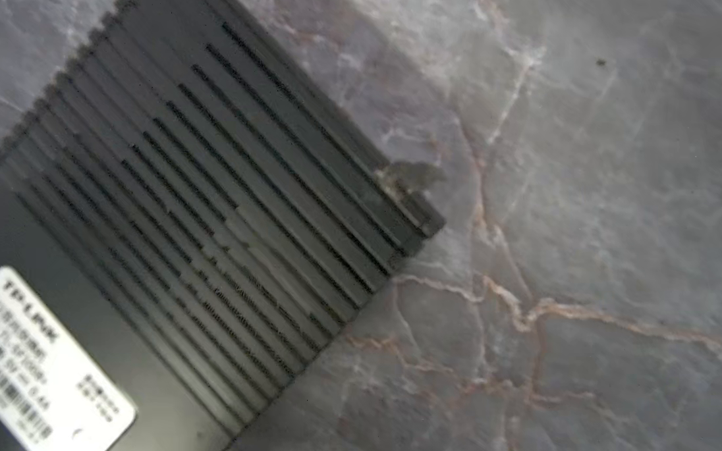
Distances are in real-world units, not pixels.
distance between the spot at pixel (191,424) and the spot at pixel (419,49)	3.4 inches
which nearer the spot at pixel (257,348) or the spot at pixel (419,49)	The spot at pixel (257,348)
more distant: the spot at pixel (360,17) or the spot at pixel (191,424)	The spot at pixel (360,17)
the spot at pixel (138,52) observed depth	3.1 inches
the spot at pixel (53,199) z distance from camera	3.0 inches
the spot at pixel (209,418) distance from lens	2.9 inches
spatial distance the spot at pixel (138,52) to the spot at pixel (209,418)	2.4 inches
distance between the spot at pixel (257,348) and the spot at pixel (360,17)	2.9 inches
